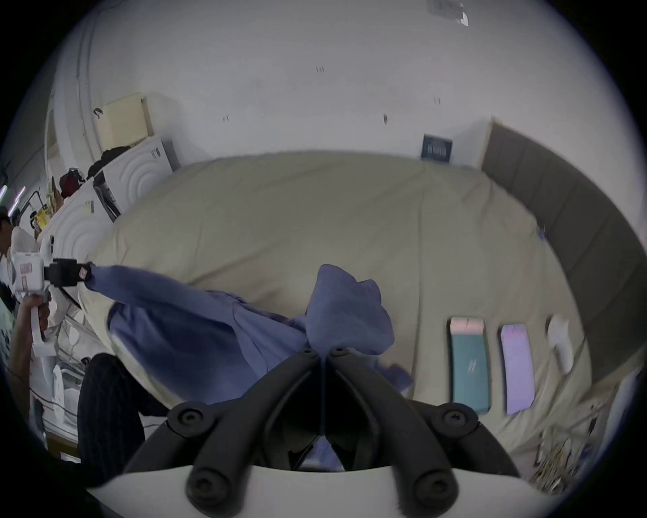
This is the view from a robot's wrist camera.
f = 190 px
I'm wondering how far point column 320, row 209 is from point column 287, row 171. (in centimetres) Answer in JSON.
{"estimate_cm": 33.2}

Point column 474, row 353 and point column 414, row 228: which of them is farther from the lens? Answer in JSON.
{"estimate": "point column 414, row 228"}

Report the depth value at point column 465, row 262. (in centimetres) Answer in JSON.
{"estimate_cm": 34.1}

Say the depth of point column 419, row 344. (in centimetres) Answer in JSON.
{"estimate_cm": 25.1}

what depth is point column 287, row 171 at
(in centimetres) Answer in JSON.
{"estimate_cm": 70.0}

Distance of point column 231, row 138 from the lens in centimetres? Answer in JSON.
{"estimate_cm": 103.1}

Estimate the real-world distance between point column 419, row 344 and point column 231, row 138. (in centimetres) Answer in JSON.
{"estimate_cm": 144.8}

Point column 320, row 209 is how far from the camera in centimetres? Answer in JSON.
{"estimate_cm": 48.8}

